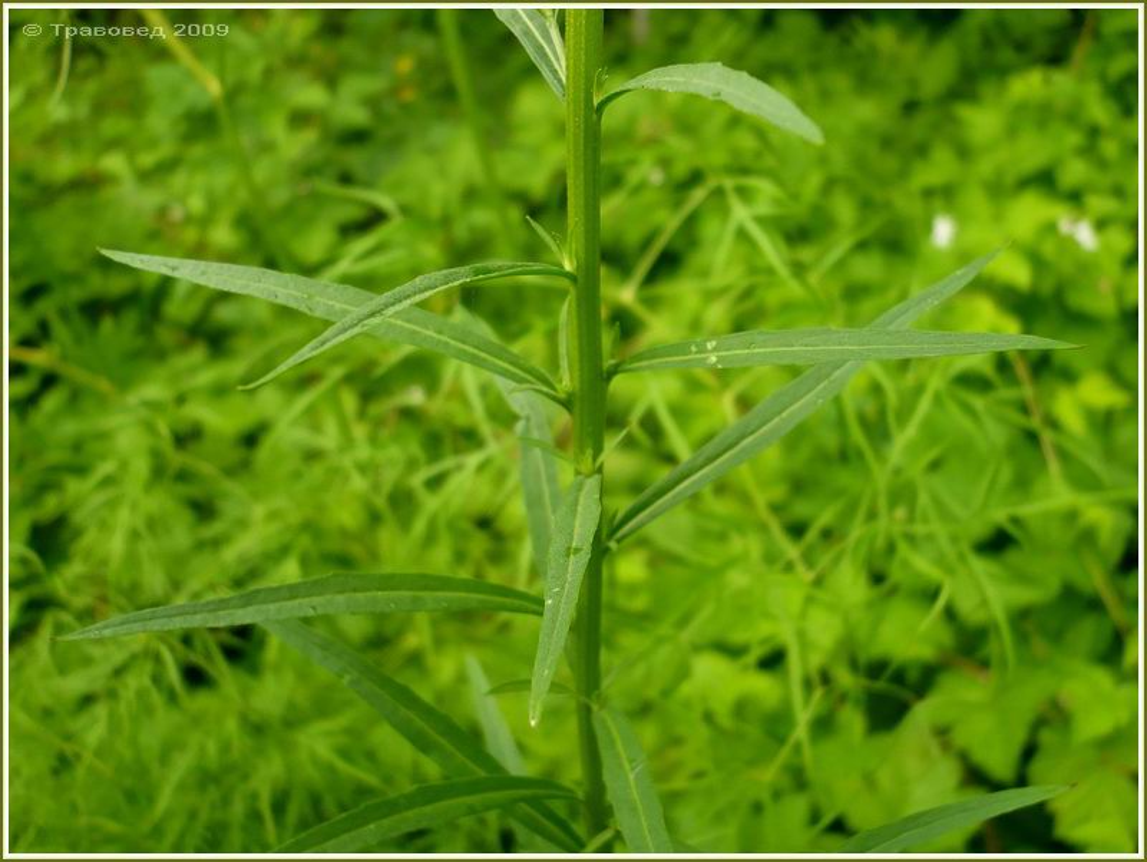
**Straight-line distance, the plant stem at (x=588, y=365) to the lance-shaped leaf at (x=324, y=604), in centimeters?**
around 5.5 centimeters

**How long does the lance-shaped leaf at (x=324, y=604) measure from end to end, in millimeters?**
around 73 millimeters

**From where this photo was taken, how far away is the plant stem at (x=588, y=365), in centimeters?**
around 26.2 centimeters

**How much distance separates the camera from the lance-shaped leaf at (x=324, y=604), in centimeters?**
around 25.8 centimeters

